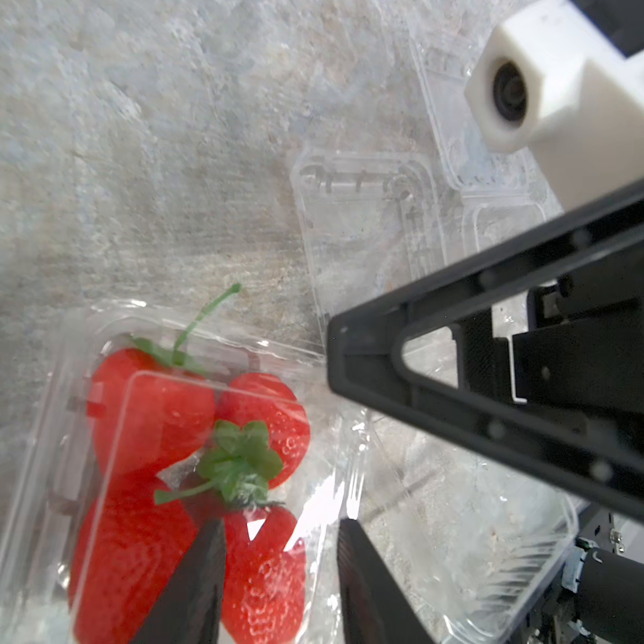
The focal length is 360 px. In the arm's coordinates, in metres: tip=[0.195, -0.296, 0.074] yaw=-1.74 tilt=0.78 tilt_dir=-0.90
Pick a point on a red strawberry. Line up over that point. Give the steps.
Red strawberry: pixel (145, 533)
Spot straight below the gripper: (238, 501)
Gap right in the image ≈ -0.029 m
Gap up in the image ≈ -0.003 m
Image right, in the arm's axes = (cos(yaw), sin(yaw)) = (cos(-1.74), sin(-1.74)) = (-0.168, -0.986)
Image up, in the arm's axes = (-sin(yaw), cos(yaw)) = (0.986, -0.168)
Move = gap right * image right + gap up * image up = -0.029 * (-0.168, -0.986) + (-0.003) * (0.986, -0.168) = (0.002, 0.029) m
New position = tip + move = (0.195, -0.296) + (0.002, 0.029) = (0.197, -0.267) m
Distance to move = sqrt(0.002^2 + 0.029^2) = 0.029 m
Lined up already (within 0.02 m)? 0.029 >= 0.02, so no
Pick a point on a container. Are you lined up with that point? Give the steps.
Container: pixel (88, 341)
Spot straight below the gripper: (238, 501)
Gap right in the image ≈ -0.042 m
Gap up in the image ≈ 0.049 m
Image right, in the arm's axes = (cos(yaw), sin(yaw)) = (cos(-1.74), sin(-1.74)) = (-0.168, -0.986)
Image up, in the arm's axes = (-sin(yaw), cos(yaw)) = (0.986, -0.168)
Move = gap right * image right + gap up * image up = -0.042 * (-0.168, -0.986) + 0.049 * (0.986, -0.168) = (0.055, 0.033) m
New position = tip + move = (0.195, -0.296) + (0.055, 0.033) = (0.250, -0.263) m
Distance to move = sqrt(0.055^2 + 0.033^2) = 0.064 m
Lined up (within 0.02 m)? 0.064 >= 0.02, so no
